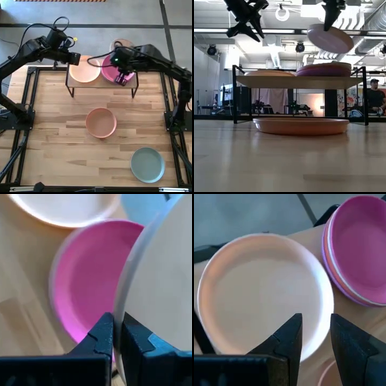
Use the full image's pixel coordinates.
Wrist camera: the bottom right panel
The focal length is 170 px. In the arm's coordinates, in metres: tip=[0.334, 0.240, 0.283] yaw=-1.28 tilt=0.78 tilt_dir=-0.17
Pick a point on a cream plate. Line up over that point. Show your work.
Cream plate: at (264, 292)
Going straight down, the gripper lands at: (268, 337)
Gap right in the picture ≈ -0.010 m
Gap up in the picture ≈ 0.060 m
Picture right, in the arm's axes = (cos(yaw), sin(yaw)) = (cos(-1.28), sin(-1.28)) = (0.287, -0.958)
Picture up, in the arm's axes = (-sin(yaw), cos(yaw)) = (0.958, 0.287)
Move = gap right * picture right + gap up * picture up = -0.010 * (0.287, -0.958) + 0.060 * (0.958, 0.287) = (0.055, 0.027) m
Target = tip + move = (0.334, 0.240) + (0.055, 0.027) = (0.389, 0.267) m
Length of the move = sqrt(0.055^2 + 0.027^2) = 0.061 m
Lined up before moving (within 0.02 m)? 0.061 >= 0.02, so no
